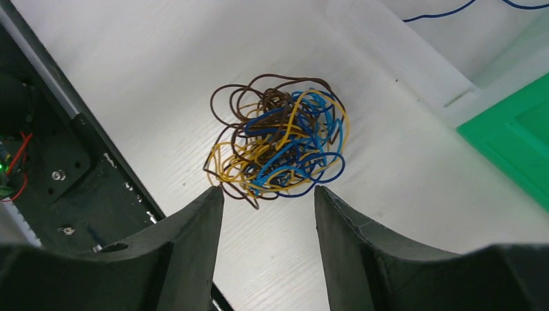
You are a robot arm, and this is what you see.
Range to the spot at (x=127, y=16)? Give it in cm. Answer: 26.8 centimetres.
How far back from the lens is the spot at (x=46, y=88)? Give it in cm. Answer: 27.9 centimetres.
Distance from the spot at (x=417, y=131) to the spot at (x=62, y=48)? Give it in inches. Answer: 13.0 inches.
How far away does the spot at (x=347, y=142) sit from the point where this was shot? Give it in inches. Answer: 9.3 inches.
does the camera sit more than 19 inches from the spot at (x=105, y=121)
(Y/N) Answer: N.
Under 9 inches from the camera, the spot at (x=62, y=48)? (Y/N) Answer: N.
